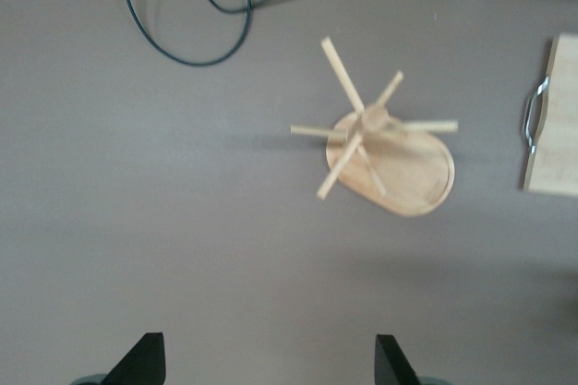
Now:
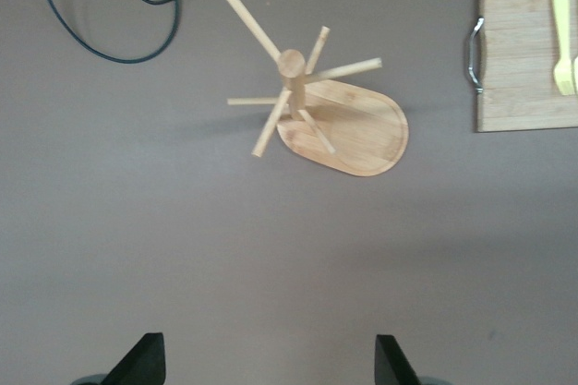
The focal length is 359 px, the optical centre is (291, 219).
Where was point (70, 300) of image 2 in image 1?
[94, 285]
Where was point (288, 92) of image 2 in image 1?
[360, 138]
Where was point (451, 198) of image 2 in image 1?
[485, 249]
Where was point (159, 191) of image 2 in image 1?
[199, 195]
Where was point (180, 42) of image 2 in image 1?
[245, 54]
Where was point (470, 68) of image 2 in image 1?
[526, 127]
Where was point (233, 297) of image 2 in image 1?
[253, 309]
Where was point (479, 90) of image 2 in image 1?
[532, 149]
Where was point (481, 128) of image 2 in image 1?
[527, 187]
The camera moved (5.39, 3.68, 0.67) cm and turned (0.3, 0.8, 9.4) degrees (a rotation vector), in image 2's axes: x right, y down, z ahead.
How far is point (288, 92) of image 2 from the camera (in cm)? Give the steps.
Same point in image 1: (360, 138)
Lens distortion: small
Without the rotation = (360, 138) rotated by (-0.3, -0.8, -9.4) degrees = (341, 130)
Parallax in x = 341 − 288 = 53 px
Pixels from centre = 341 − 291 = 50 px
Depth = (focal length × move right − pixels from centre × move ahead) ÷ parallax = (359 × 5.39 − 50 × 0.67) ÷ 53 = (1935.01 − 33.5) ÷ 53 = 1901.51 ÷ 53 = 35.9 cm
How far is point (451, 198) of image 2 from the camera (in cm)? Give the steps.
Same point in image 1: (485, 249)
Lens distortion: small
Without the rotation = (485, 249) rotated by (-0.3, -0.8, -9.4) degrees = (481, 219)
Parallax in x = 481 − 451 = 30 px
Pixels from centre = 481 − 291 = 190 px
Depth = (focal length × move right − pixels from centre × move ahead) ÷ parallax = (359 × 5.39 − 190 × 0.67) ÷ 30 = (1935.01 − 127.3) ÷ 30 = 1807.71 ÷ 30 = 60.3 cm
